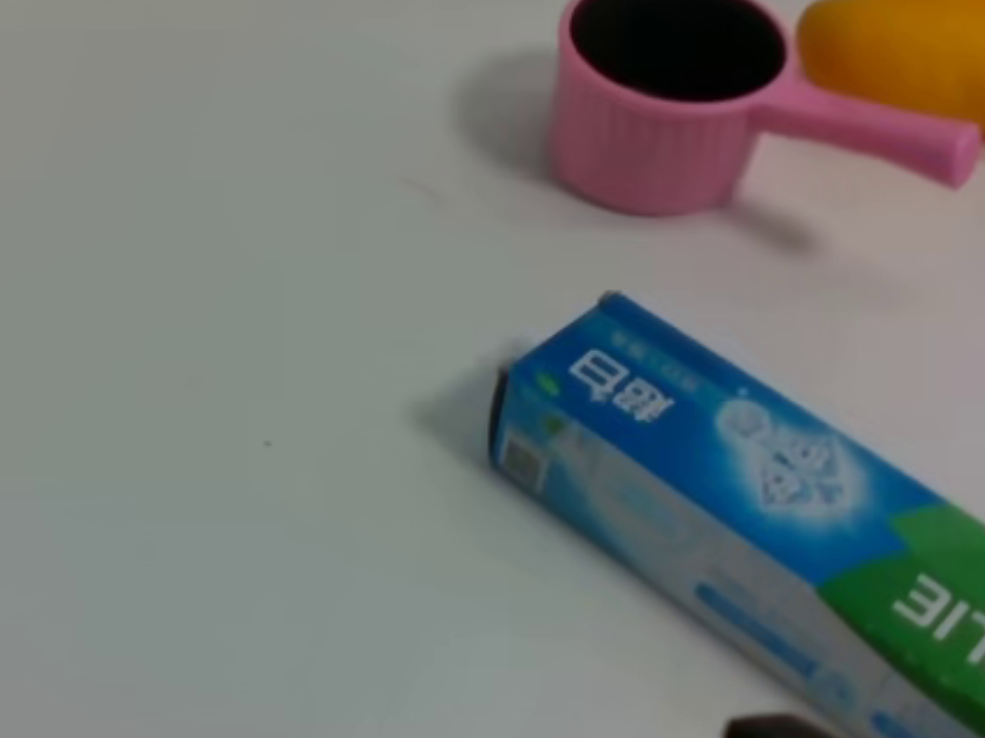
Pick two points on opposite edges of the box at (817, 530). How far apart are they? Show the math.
Physical span ≈ 7.0 cm
Opposite edges: (739, 647), (870, 452)
Apparent span = sqrt((870 - 739)^2 + (647 - 452)^2) = 235 px
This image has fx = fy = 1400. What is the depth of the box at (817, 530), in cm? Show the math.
Depth = focal length * physical span / apparent span = 1400 * 7.0 / 235 = 41.7 cm
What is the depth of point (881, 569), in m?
0.399
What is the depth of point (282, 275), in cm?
52.4
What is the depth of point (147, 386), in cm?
48.4
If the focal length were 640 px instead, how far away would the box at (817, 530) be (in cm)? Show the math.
Depth = focal length * physical span / apparent span = 640 * 7.0 / 235 = 19.1 cm
